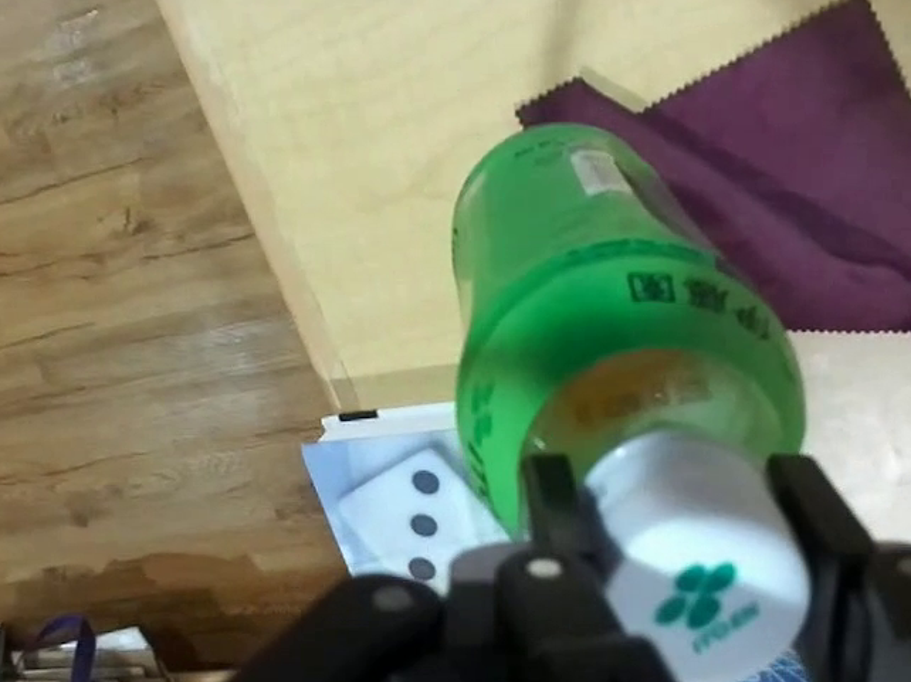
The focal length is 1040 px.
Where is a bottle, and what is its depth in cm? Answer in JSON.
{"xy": [625, 369], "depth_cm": 17.0}
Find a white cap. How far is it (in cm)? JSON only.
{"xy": [713, 579], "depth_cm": 14.1}
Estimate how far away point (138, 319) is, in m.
1.63
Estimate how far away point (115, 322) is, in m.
1.64
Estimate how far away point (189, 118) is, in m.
1.43
